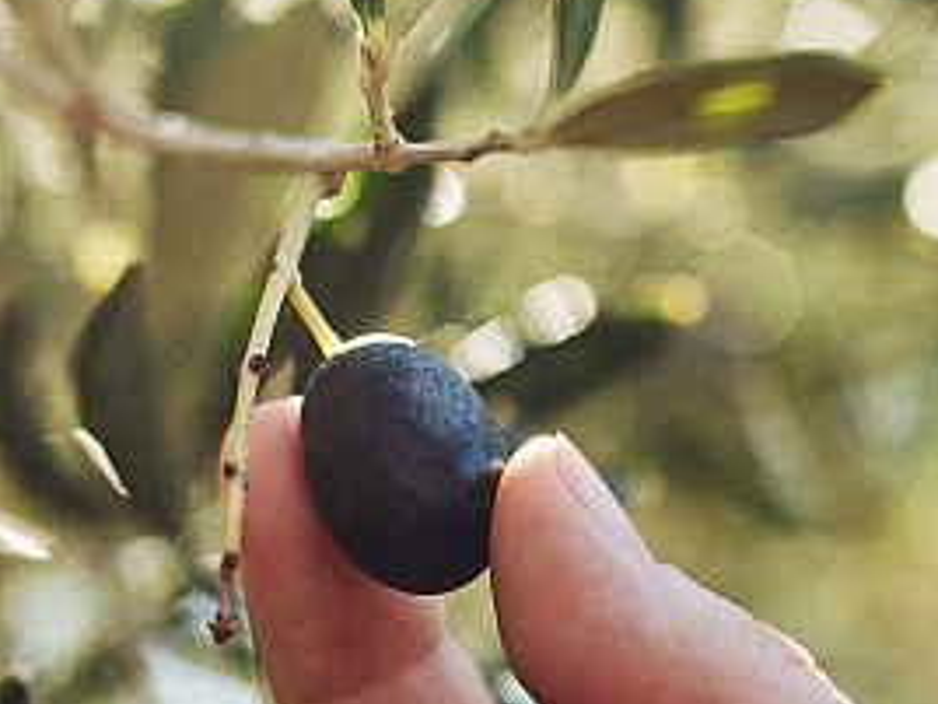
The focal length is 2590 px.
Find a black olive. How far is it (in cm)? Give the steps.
Location: (400, 464)
Edges: (358, 341), (446, 590)
Apparent span = √((446 - 358)² + (590 - 341)²) = 264 px
Actual span ≈ 2.0 cm
Distance = focal length × actual span / apparent span = 2590 × 2.0 / 264 = 19.6 cm
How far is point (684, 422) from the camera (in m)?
0.311
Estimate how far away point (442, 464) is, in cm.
19.6
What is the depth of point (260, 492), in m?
0.206
